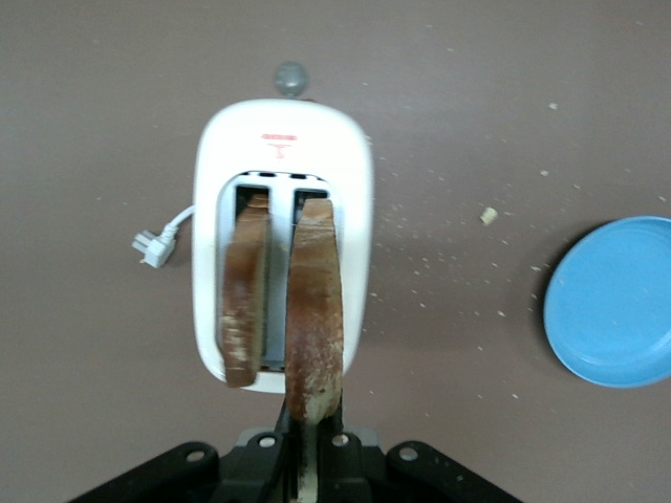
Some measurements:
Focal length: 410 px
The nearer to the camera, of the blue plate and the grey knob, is the grey knob.
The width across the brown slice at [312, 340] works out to 2 cm.
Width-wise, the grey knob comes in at 2 cm.
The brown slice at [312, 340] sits 12 cm from the camera.
